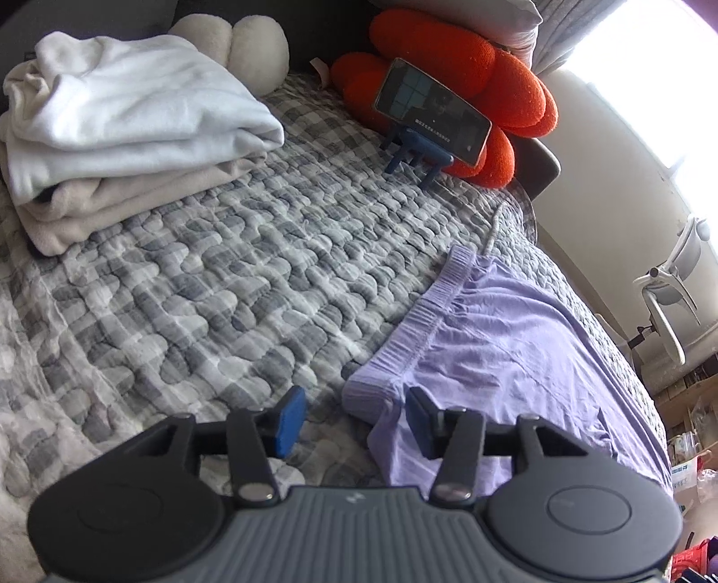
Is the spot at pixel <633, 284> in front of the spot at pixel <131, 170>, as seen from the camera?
nope
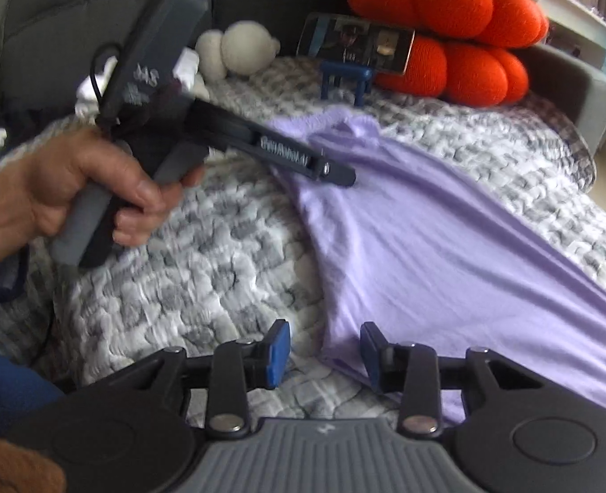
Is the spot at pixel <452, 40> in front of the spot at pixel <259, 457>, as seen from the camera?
nope
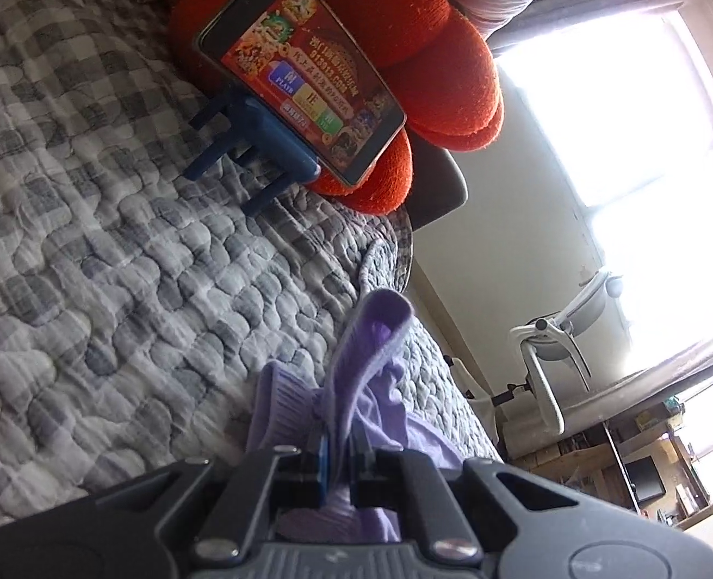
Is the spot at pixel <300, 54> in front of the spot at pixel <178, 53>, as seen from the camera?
yep
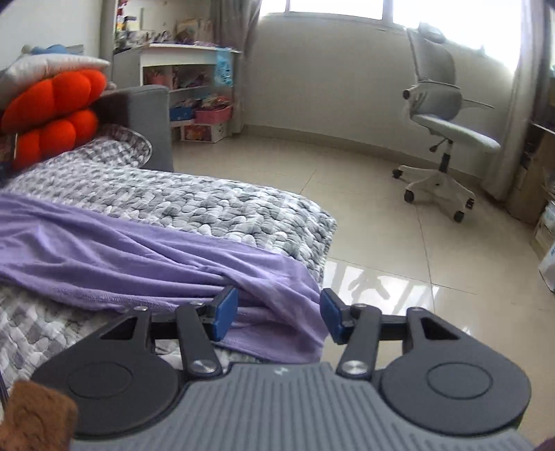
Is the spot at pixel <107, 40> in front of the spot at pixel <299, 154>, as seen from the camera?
yep
